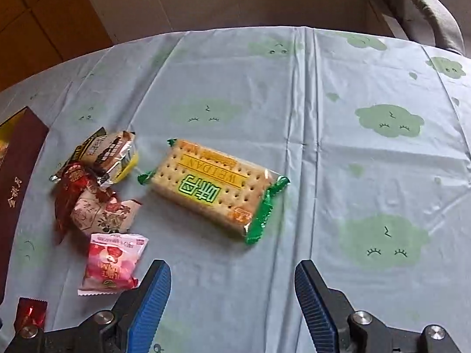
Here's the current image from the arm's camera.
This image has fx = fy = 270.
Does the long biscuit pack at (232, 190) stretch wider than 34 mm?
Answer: Yes
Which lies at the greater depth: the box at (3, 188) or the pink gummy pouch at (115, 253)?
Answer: The box
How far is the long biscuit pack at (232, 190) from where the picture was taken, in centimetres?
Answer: 19.0 cm
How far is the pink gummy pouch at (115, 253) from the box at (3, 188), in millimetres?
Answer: 204 mm
